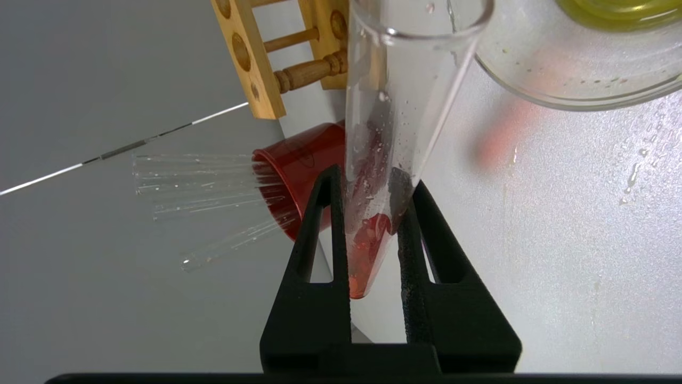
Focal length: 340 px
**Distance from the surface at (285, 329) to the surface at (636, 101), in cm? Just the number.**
11.2

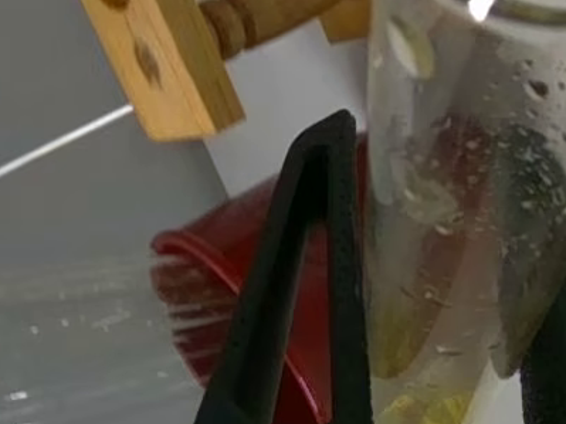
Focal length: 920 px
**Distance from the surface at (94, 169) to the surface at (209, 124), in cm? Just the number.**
23.6

